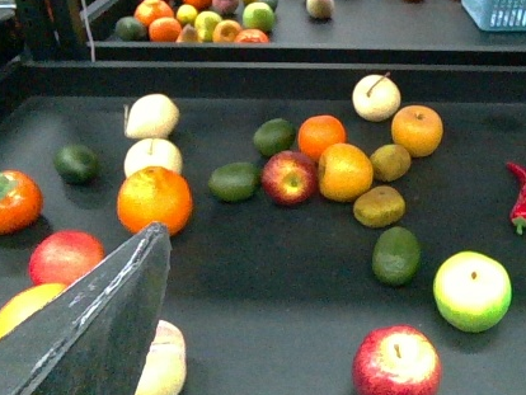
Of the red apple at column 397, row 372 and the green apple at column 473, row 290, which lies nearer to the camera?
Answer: That would be the red apple.
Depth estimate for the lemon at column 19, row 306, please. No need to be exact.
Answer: Looks like 48 centimetres.
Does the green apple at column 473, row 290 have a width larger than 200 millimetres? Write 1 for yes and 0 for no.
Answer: 0
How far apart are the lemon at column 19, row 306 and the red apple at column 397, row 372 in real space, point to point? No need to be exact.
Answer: Close to 36 centimetres.
